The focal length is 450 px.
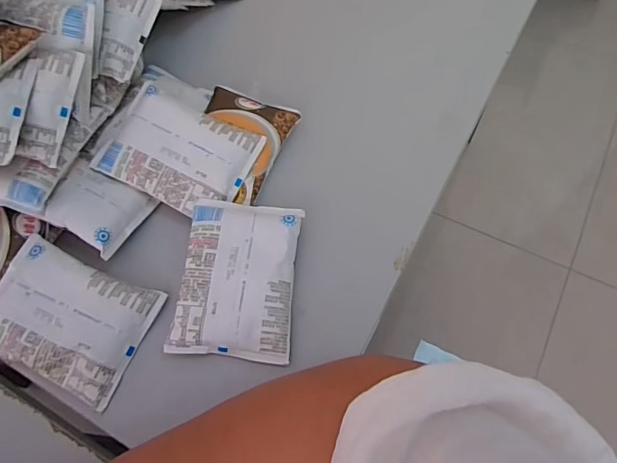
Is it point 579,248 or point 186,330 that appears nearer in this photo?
point 186,330

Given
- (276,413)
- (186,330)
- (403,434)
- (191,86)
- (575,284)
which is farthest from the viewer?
(575,284)

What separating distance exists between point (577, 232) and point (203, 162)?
113.9 centimetres

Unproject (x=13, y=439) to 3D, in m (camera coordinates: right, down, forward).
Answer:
(-0.291, 0.206, 0.449)

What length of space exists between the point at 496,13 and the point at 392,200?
275mm

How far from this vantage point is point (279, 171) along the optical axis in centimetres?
44.1

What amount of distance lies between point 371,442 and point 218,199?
24.7 cm

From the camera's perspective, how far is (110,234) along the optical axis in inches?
15.42

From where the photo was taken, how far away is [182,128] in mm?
408

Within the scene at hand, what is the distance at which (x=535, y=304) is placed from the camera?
1137 millimetres

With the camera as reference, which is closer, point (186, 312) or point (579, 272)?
point (186, 312)

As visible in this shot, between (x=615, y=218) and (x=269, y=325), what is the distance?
121.1 cm

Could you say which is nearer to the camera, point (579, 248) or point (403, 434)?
point (403, 434)

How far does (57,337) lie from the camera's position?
0.35 meters

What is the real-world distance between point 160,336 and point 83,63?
0.787ft

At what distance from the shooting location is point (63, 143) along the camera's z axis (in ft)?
1.27

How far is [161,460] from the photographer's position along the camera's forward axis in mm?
271

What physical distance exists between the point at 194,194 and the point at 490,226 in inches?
40.67

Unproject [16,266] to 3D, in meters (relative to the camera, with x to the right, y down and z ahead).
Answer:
(-0.243, 0.030, 0.379)

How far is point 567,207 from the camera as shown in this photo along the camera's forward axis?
4.077 ft

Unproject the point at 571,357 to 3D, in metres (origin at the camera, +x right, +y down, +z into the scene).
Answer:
(0.628, 0.300, 1.058)

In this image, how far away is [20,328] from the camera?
356 mm

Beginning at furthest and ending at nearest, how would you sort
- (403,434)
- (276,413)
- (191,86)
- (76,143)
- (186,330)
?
(191,86), (76,143), (186,330), (276,413), (403,434)
